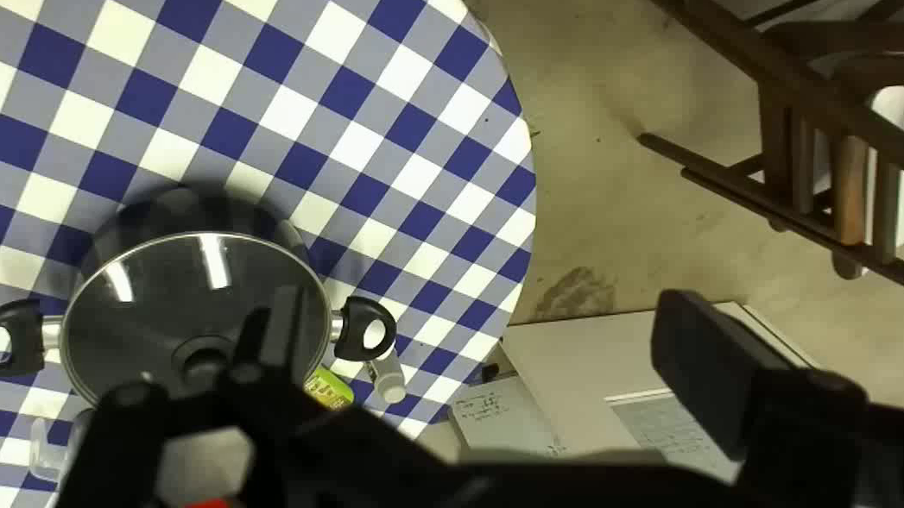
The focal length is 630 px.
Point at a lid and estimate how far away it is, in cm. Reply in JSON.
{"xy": [152, 326], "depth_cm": 56.1}
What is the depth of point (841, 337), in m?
2.467
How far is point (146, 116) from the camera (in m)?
0.569
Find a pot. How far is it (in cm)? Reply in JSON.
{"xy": [190, 261], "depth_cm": 53.6}
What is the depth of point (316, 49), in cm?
57.4
